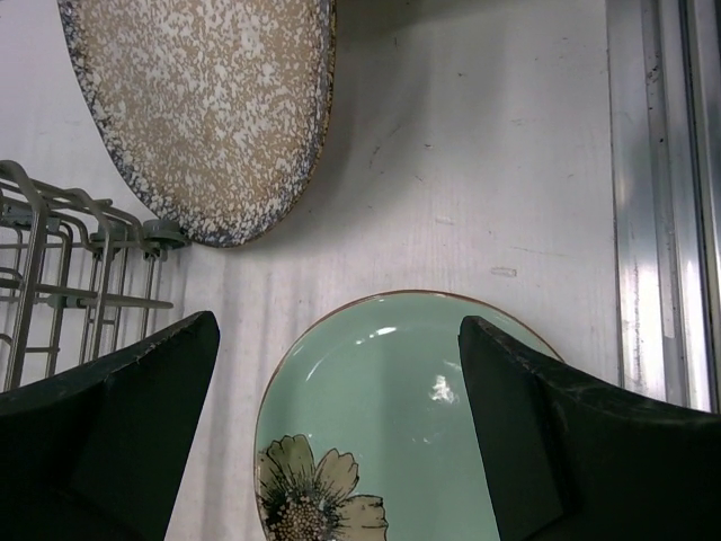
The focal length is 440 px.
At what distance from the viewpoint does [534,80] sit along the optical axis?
0.886 ft

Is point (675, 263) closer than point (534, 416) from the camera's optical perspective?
No

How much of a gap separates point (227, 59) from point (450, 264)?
186 millimetres

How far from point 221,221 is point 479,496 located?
9.24 inches

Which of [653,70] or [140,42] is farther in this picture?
[140,42]

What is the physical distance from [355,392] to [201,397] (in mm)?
146

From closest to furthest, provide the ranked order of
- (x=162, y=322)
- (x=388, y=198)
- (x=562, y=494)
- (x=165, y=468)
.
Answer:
(x=562, y=494), (x=165, y=468), (x=388, y=198), (x=162, y=322)

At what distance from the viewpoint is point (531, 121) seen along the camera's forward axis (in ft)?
0.876

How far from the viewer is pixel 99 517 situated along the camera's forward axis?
0.083 metres

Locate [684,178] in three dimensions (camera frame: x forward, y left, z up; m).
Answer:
(0.235, -0.179, 0.052)

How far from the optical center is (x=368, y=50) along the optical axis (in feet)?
1.032

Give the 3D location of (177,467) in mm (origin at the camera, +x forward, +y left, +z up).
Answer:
(118, 47, -52)

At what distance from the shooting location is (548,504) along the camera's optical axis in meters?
0.082

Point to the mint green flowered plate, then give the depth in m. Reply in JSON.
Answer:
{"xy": [384, 417], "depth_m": 0.262}

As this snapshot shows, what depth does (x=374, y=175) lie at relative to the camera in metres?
0.298

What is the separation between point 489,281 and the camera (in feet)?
0.857

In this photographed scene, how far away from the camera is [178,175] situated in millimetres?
323

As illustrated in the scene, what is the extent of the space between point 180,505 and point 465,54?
0.365 meters
